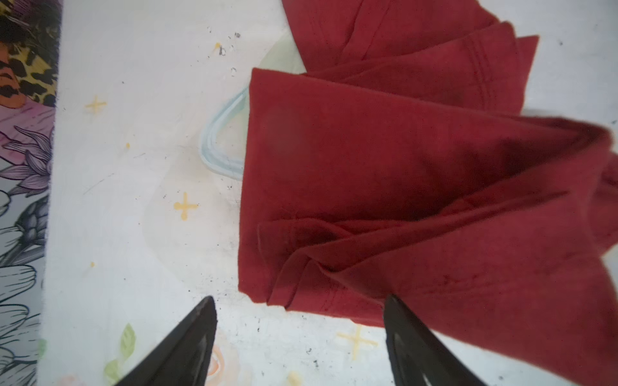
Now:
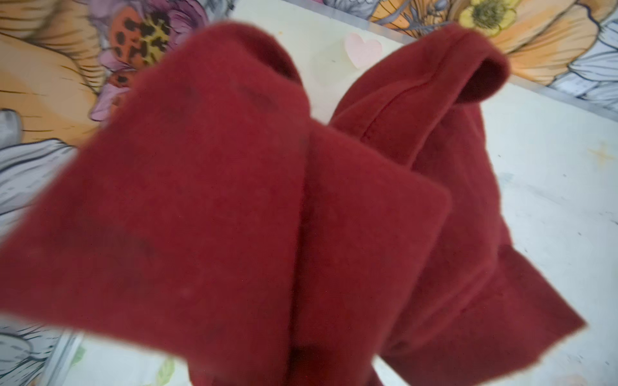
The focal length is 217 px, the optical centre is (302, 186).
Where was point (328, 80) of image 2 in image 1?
out of view
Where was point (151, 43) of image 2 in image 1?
out of view
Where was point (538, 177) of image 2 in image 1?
out of view
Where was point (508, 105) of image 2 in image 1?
out of view
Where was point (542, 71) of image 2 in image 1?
out of view
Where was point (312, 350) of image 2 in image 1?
moved
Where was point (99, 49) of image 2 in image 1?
out of view
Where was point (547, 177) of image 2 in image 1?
out of view
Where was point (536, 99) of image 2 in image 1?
out of view
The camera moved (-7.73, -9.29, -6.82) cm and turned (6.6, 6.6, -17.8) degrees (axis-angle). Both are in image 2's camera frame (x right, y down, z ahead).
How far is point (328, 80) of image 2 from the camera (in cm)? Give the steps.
Same point in image 1: out of view, so can't triangulate
Depth by eye ≈ 29.3 cm
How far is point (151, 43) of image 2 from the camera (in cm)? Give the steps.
Same point in image 1: out of view, so can't triangulate
Depth by eye ≈ 27.1 cm
